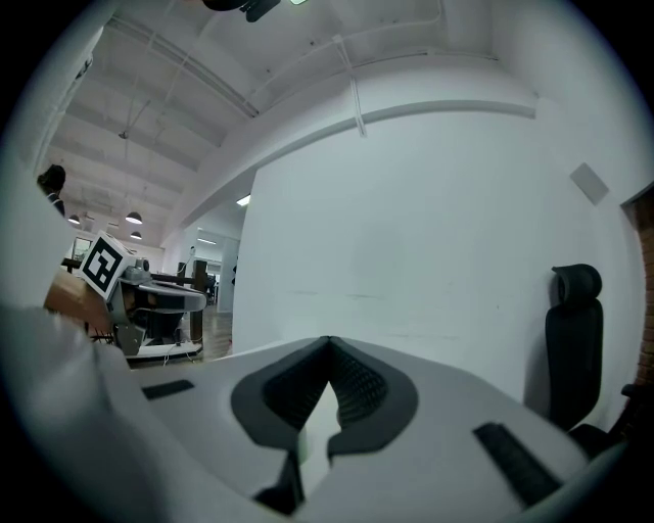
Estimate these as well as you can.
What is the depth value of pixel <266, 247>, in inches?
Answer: Approximately 40.5 in.
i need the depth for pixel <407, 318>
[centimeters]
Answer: 56.5 cm or so.
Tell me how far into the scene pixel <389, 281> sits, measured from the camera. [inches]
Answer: Pixel <389, 281> sits about 24.6 in away.
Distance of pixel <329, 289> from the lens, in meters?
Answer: It's roughly 0.749 m from the lens.
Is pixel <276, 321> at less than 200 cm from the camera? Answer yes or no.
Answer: Yes
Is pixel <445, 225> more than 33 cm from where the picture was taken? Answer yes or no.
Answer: Yes
